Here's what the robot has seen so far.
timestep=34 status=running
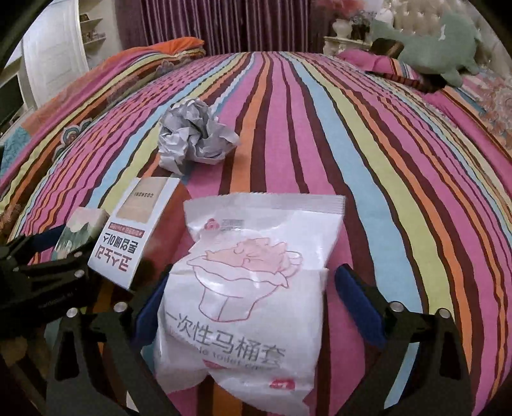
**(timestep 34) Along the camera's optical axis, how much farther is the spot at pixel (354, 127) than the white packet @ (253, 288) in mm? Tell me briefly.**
Just about 140 mm.

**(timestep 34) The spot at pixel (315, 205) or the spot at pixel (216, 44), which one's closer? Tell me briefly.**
The spot at pixel (315, 205) is the nearer one.

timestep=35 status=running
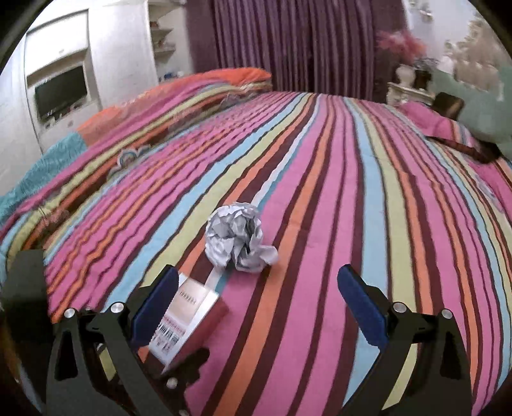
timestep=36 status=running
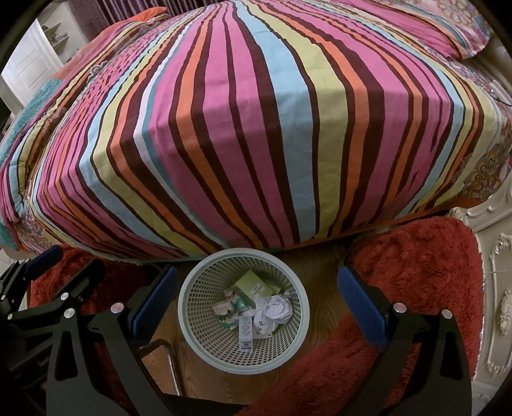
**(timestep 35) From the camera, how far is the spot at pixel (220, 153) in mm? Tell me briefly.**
That's 418 mm.

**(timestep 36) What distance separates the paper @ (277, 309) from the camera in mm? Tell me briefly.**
366 mm.

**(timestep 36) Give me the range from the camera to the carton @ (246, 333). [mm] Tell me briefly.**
Estimated at 357 mm.

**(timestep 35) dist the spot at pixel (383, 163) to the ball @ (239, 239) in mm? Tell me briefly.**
It comes to 346 mm.

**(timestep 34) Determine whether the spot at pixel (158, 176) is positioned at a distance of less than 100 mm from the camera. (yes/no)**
No.

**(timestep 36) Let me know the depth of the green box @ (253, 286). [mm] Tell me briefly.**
About 430 mm.

